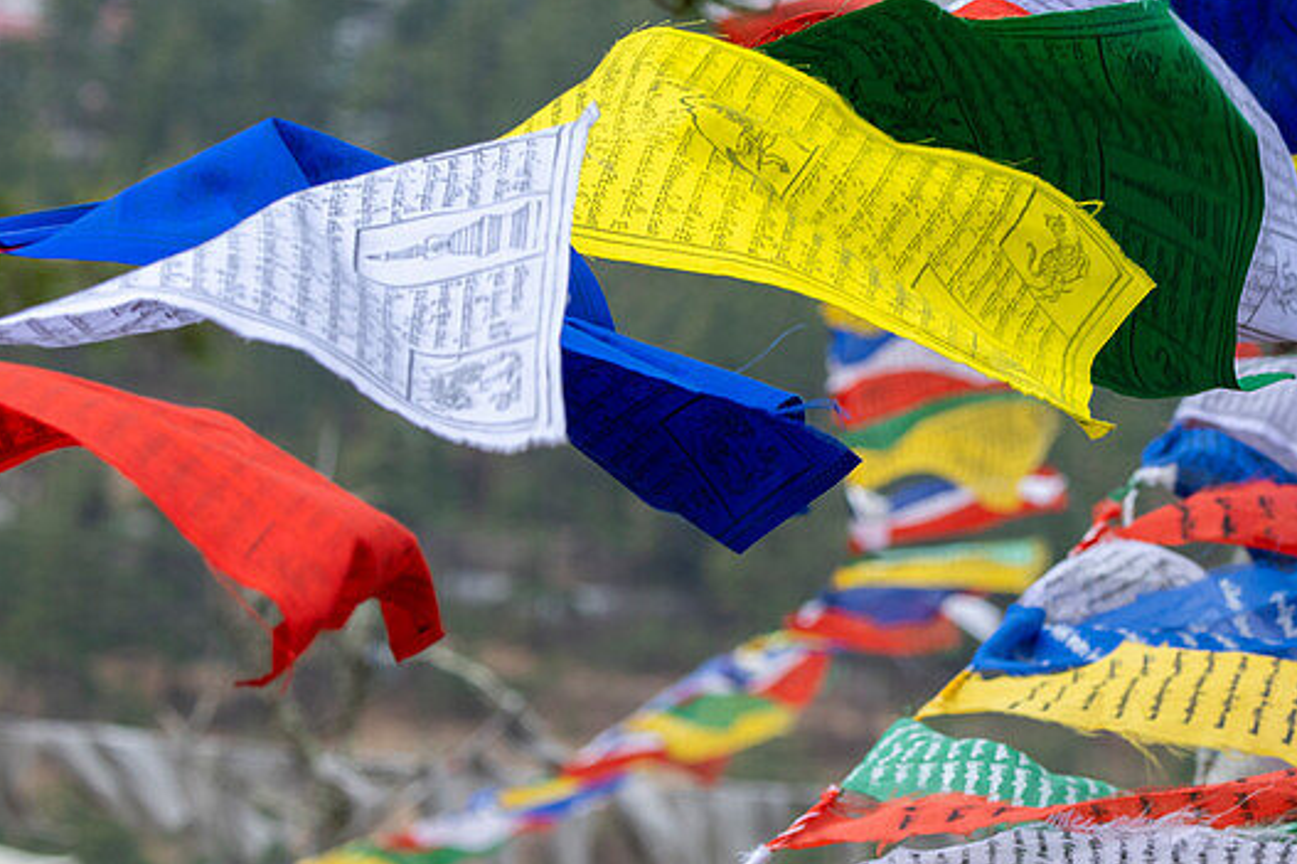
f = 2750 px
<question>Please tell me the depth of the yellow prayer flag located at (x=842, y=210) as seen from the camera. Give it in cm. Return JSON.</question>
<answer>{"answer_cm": 108.2}</answer>
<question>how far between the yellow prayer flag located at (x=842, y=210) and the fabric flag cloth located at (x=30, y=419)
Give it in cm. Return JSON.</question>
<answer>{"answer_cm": 31.9}</answer>
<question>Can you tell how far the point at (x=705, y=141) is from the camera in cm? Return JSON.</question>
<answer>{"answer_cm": 107.8}</answer>
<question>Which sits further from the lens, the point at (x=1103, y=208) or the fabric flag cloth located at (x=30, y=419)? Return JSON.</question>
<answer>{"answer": "point at (x=1103, y=208)"}</answer>
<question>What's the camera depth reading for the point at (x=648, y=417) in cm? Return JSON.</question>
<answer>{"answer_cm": 111.1}</answer>
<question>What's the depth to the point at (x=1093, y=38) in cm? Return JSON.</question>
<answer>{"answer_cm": 109.7}</answer>
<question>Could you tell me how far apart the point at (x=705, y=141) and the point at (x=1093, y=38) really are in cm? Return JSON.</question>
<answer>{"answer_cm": 16.1}</answer>
